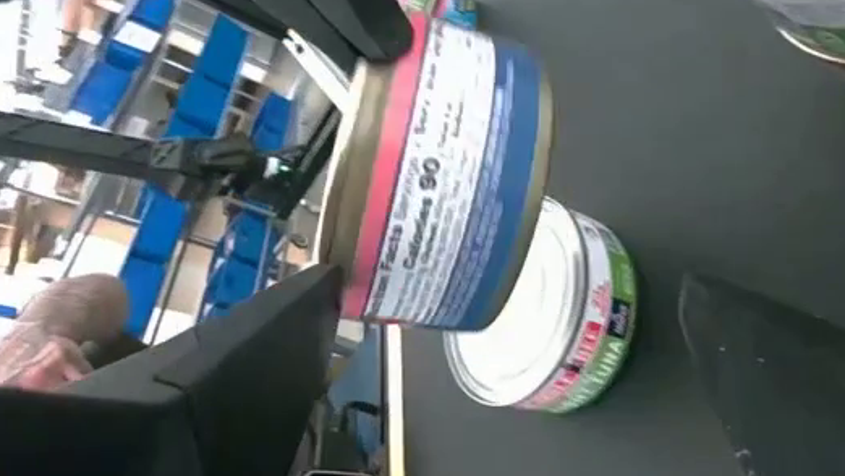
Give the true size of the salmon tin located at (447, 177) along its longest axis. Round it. about 3 inches
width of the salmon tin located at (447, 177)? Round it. about 2 inches
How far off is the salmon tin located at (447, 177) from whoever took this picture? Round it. about 4 inches
